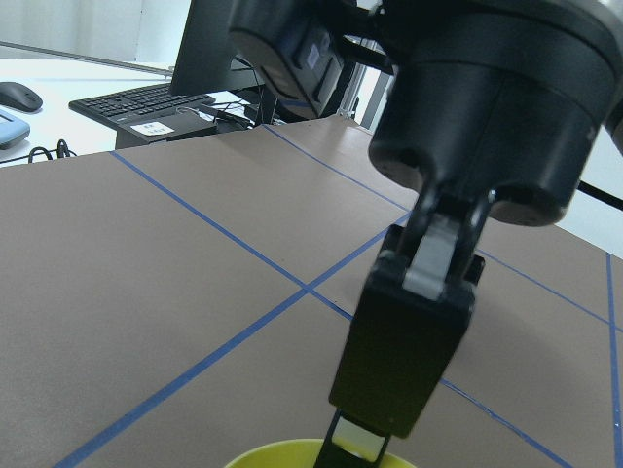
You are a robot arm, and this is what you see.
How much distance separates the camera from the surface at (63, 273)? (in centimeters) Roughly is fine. Looks like 47 cm.
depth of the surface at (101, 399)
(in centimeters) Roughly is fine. Roughly 37 cm.
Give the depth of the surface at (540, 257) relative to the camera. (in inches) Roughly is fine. Somewhere near 37 in.
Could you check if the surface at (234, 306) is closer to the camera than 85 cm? yes
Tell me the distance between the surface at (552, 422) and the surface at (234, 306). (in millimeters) Roughly 393 mm in a straight line.
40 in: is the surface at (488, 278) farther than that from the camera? no
